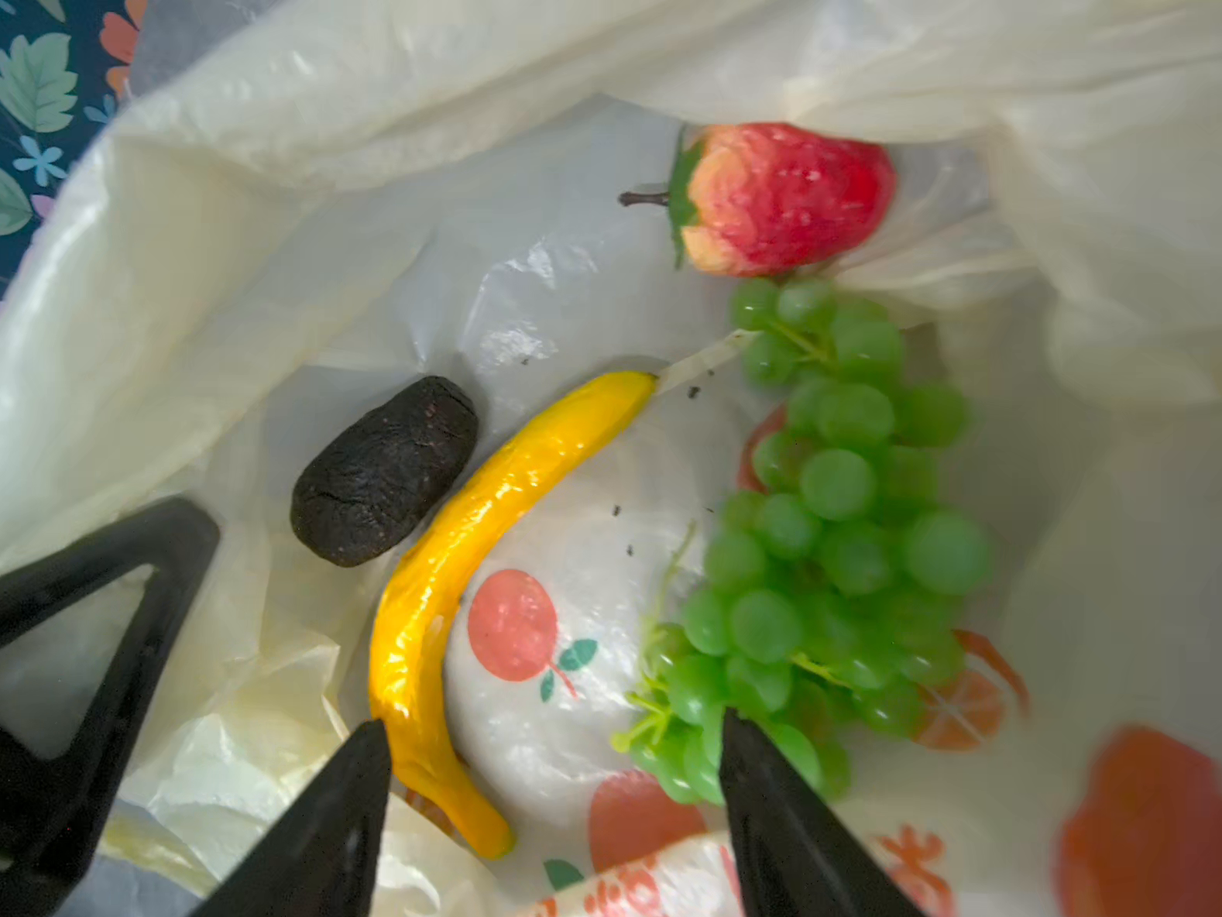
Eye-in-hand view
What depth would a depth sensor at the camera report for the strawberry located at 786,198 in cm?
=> approximately 16.6 cm
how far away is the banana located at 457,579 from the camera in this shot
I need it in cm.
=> approximately 22.3 cm
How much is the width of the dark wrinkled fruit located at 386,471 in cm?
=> approximately 4.7 cm
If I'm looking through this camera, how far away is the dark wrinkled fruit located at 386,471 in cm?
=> approximately 21.5 cm
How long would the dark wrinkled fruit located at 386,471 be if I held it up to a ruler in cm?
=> approximately 8.8 cm
